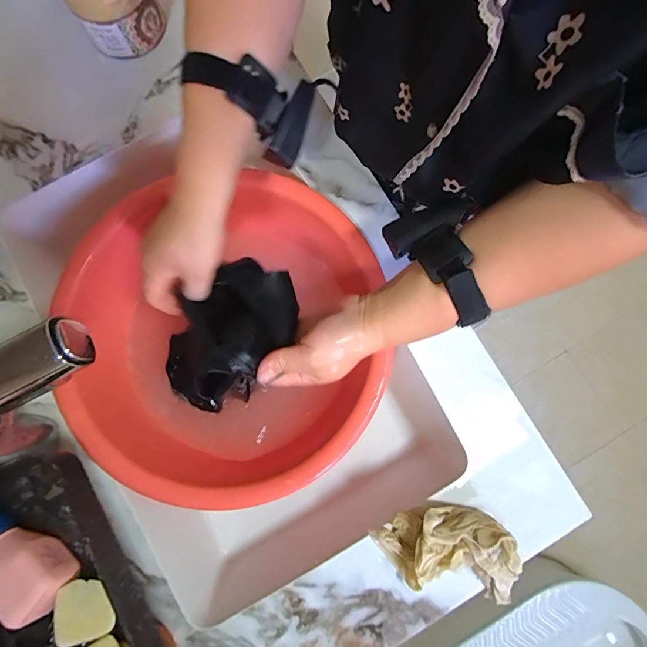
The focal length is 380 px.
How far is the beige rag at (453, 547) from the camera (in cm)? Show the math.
Endpoints: (371, 536), (521, 562)
Physical size ~ 13.9 cm
Apparent size = sqrt((521 - 371)**2 + (562 - 536)**2) = 152 px
Depth = focal length * physical size / apparent size = 380 * 13.9 / 152 = 34.8 cm
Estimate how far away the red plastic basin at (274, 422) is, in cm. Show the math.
Endpoints: (55, 390), (384, 390)
Physical size ~ 38.2 cm
Apparent size = 384 - 55 = 329 px
Depth = focal length * physical size / apparent size = 380 * 38.2 / 329 = 44.1 cm
